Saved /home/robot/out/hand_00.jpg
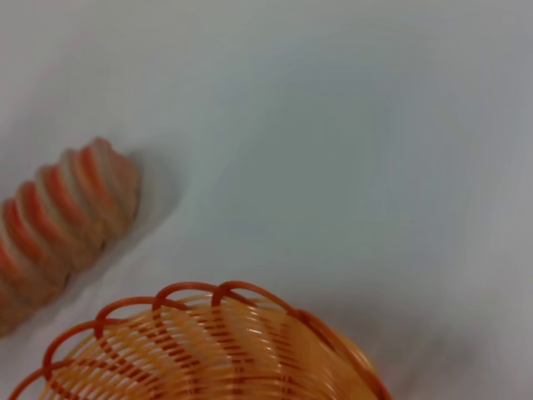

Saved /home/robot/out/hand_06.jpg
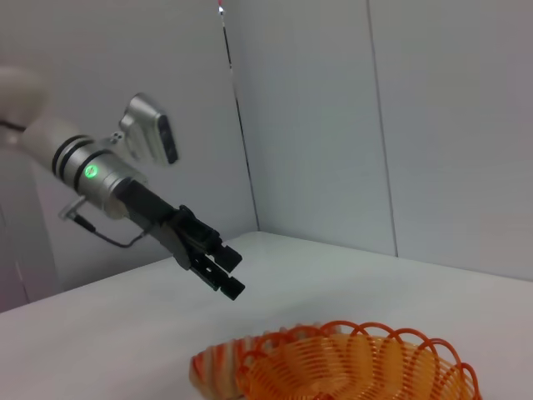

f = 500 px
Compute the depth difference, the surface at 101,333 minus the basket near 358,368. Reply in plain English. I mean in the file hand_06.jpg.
Along the optical axis, the surface at 101,333 is offset behind the basket near 358,368 by 24.7 centimeters.
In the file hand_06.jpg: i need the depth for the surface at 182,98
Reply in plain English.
The surface at 182,98 has a depth from the camera of 100.6 centimeters.
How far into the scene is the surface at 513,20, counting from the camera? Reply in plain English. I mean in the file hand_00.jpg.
The distance from the camera to the surface at 513,20 is 25.8 centimeters.
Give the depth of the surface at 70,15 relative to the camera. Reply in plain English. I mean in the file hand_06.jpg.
In camera coordinates, the surface at 70,15 has a depth of 89.6 centimeters.
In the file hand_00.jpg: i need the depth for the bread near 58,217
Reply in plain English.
The distance between the lens and the bread near 58,217 is 27.4 centimeters.
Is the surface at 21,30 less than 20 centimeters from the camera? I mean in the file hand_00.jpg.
no
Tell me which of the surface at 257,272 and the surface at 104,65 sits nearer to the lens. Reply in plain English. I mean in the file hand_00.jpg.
Between the surface at 257,272 and the surface at 104,65, the one closer to the camera is the surface at 257,272.
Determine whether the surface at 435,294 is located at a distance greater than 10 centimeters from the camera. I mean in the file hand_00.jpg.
yes
